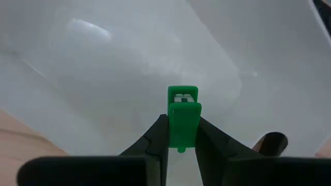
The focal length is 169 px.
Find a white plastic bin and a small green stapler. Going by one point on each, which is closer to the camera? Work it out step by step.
White plastic bin: pixel (103, 77), depth ≈ 14.0 cm
Small green stapler: pixel (182, 118), depth ≈ 9.0 cm
Depths: 9.0 < 14.0
Closer: small green stapler
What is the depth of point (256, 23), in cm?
16.1
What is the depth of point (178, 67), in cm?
15.5
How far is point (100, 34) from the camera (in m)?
0.135
